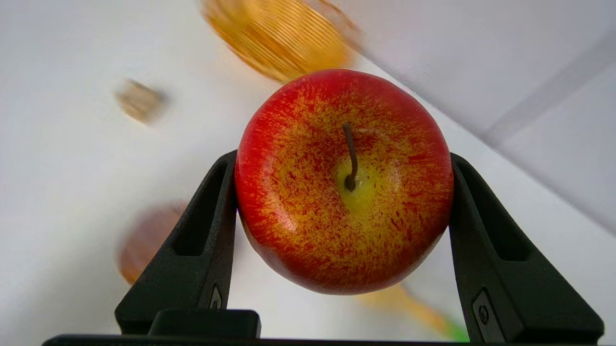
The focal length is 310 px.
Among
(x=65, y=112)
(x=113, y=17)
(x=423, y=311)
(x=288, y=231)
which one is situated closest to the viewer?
(x=288, y=231)

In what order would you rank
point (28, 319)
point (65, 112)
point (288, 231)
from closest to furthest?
point (288, 231)
point (28, 319)
point (65, 112)

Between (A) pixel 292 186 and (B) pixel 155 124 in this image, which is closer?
(A) pixel 292 186

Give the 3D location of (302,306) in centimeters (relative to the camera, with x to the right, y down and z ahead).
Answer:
(-0.5, 11.2, 26.5)

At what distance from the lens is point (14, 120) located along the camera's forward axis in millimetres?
299

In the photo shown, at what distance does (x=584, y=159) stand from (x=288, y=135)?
16.12 inches

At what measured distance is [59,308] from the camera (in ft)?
0.751

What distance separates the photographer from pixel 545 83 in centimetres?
32.9

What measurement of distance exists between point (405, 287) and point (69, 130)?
0.360 metres

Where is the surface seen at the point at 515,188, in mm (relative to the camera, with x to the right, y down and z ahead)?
(256, 16, 383)

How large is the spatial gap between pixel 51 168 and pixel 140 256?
0.122 m

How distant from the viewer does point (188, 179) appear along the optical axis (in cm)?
30.3

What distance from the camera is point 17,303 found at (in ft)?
0.740

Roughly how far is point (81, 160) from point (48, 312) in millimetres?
134

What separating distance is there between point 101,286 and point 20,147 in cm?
16.0

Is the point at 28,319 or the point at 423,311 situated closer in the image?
the point at 28,319

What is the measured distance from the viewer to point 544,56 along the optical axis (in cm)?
31.4

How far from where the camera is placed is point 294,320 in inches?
10.14

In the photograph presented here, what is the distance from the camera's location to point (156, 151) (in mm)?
313

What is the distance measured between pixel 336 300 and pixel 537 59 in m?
0.316

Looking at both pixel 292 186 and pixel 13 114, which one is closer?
pixel 292 186

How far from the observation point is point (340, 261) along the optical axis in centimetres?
8.9

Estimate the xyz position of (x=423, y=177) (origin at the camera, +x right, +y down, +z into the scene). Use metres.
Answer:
(0.036, 0.001, 0.097)
